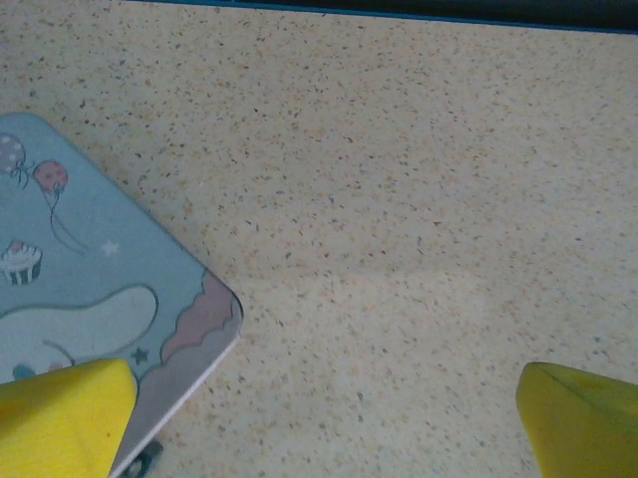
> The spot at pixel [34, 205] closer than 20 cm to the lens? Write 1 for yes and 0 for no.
1
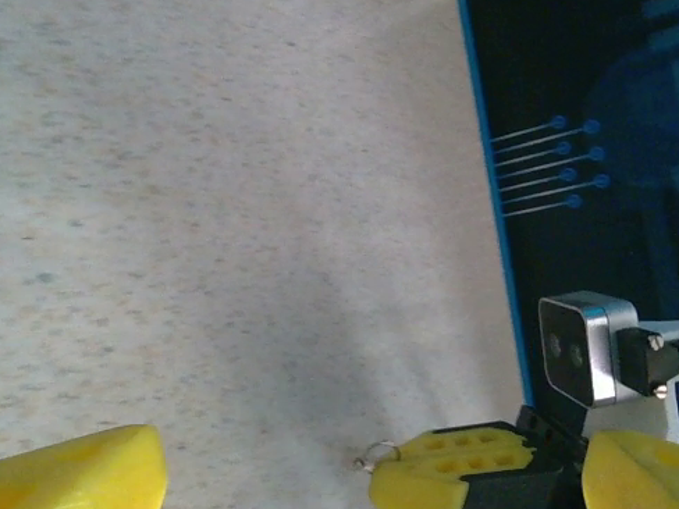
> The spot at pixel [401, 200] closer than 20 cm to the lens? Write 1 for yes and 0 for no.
0
